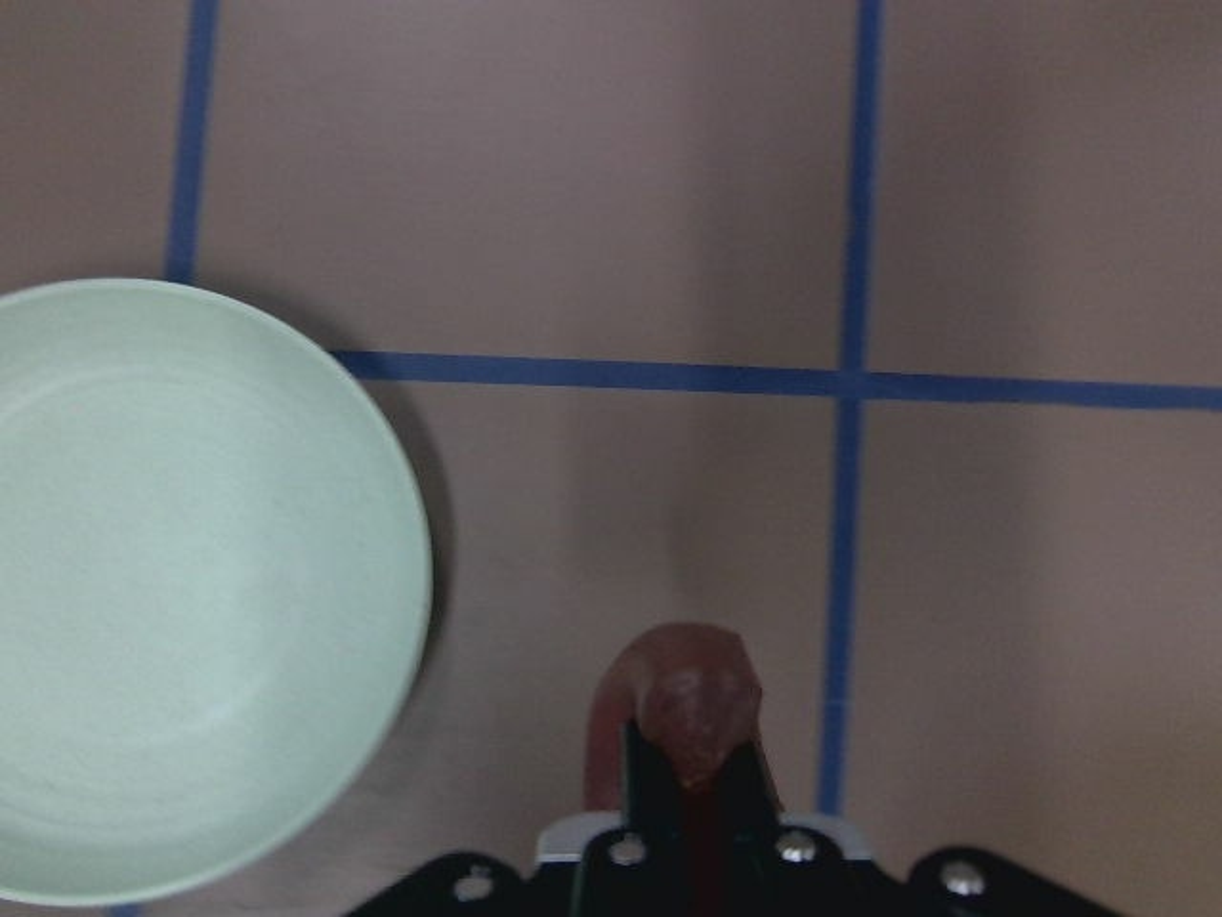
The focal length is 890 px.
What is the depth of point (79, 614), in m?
0.296
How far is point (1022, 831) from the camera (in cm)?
32.9
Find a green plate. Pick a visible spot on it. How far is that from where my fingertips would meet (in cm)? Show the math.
Where the fingertips would meet: at (684, 779), depth: about 16.0 cm
Green plate: at (214, 530), depth: about 30.1 cm
Forward = object depth - fingertip depth = 30.1 - 16.0 = 14.1 cm
Right of the fingertips: about -14.9 cm
Down from the fingertips: about -3.4 cm
Total distance = sqrt(forward^2 + right^2 + down^2) = sqrt(14.1^2 + (-14.9)^2 + (-3.4)^2) = 20.8 cm
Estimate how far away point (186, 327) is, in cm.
29.0
